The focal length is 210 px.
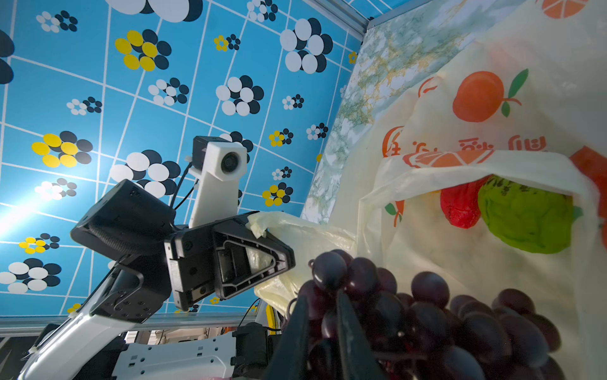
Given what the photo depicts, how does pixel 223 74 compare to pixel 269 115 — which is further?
pixel 269 115

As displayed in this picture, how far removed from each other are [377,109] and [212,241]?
0.39m

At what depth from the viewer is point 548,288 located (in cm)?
18.1

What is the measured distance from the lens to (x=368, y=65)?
1.677 feet

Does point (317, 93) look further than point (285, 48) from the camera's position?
Yes

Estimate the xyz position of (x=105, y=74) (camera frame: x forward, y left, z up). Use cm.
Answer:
(46.7, 47.6, 22.7)

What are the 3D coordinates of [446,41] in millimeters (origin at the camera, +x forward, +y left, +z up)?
(328, -195, 209)

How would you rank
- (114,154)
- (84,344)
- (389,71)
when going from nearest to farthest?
(84,344) → (389,71) → (114,154)

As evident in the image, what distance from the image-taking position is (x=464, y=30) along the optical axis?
1.001ft

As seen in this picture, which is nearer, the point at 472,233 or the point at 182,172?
the point at 472,233

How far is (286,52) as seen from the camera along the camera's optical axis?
582mm

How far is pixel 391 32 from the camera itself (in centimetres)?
46.0

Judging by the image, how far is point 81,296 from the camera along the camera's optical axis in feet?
1.99

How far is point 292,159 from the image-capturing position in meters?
0.69

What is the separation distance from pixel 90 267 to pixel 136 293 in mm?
556

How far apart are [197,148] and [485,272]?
0.32 meters

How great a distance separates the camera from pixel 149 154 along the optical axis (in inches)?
21.53

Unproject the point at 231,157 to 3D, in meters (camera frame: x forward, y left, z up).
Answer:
(0.208, 0.087, 0.025)

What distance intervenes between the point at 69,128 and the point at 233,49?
40.3cm

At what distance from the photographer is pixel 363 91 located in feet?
1.67

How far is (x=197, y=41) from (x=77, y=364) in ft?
1.94

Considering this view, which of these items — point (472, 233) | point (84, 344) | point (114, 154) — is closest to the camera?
point (472, 233)

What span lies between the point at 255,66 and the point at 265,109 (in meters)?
0.10
